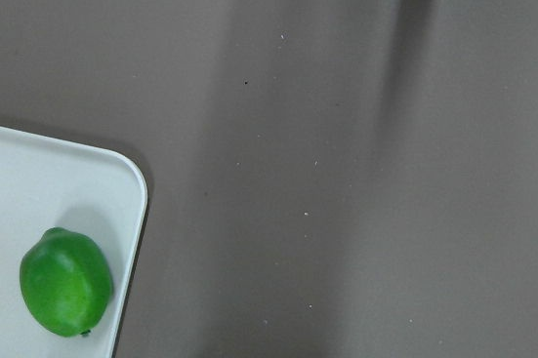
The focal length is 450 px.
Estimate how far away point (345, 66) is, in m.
0.331
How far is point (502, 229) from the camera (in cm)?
31.5
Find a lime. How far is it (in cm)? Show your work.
Pixel: (64, 283)
Edges: (30, 249), (103, 315)
Size in the image = √((103 - 30)² + (315 - 249)²) = 98 px
Real size ≈ 6.4 cm
Distance from the camera = focal length · real size / size in the image = 450 · 6.4 / 98 = 29.4 cm
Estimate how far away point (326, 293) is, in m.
0.321
